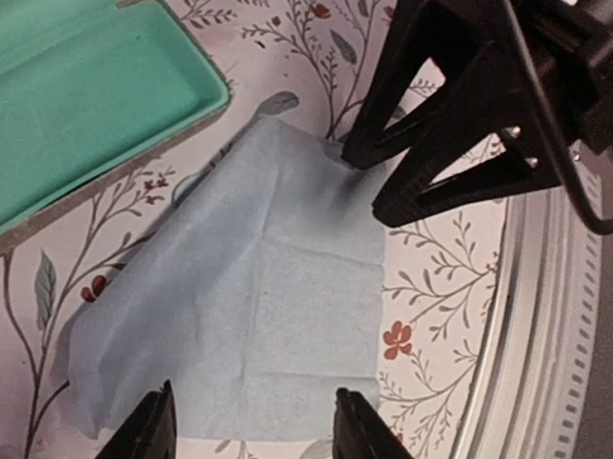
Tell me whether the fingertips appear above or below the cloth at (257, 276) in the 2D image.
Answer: Below
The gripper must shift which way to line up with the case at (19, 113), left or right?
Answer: Left
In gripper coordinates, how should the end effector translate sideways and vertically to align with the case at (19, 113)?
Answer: Left 9.5 cm, up 5.0 cm
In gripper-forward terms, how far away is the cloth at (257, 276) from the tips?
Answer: Approx. 7.8 cm
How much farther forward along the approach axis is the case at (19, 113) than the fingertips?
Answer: Approx. 9.1 cm
